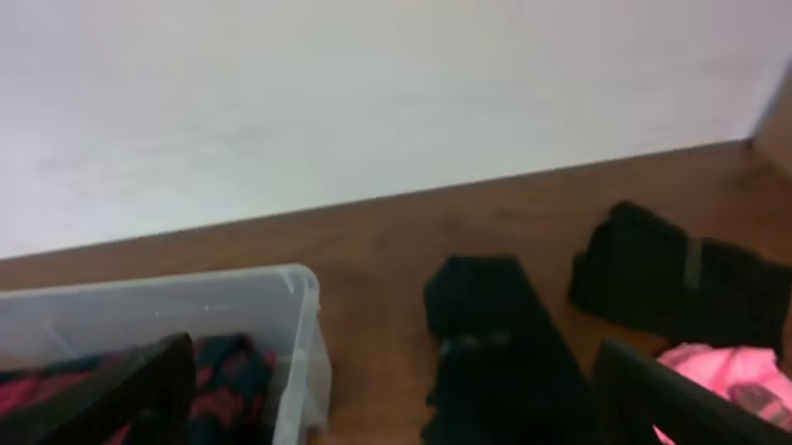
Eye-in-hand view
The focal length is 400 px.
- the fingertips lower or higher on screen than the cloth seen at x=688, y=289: lower
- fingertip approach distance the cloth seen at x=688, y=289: 25.5 centimetres
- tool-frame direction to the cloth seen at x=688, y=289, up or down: down
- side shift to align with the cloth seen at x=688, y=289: right: 28.7 centimetres
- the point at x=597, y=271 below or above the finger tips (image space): above
